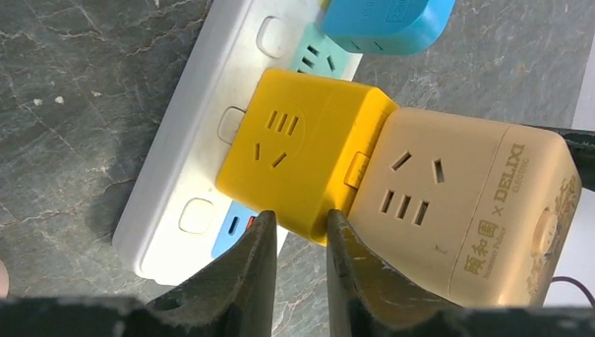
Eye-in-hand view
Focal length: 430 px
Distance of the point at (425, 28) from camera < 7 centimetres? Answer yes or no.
no
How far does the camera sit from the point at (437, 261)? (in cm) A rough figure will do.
The depth is 13 centimetres.
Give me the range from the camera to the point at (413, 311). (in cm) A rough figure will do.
Looks like 7 centimetres.
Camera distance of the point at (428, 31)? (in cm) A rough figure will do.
It's about 16 centimetres away.
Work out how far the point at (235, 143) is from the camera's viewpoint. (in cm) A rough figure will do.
Roughly 18 centimetres.
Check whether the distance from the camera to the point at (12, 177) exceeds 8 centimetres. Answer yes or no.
yes
